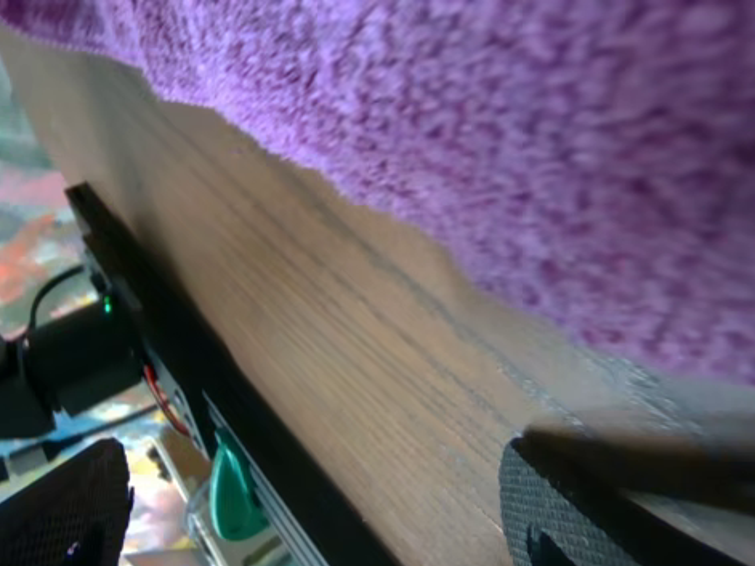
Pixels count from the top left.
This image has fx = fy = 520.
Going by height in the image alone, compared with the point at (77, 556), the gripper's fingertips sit higher.
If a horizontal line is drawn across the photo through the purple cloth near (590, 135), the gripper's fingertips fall below it.
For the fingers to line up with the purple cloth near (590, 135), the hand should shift 1 in right.
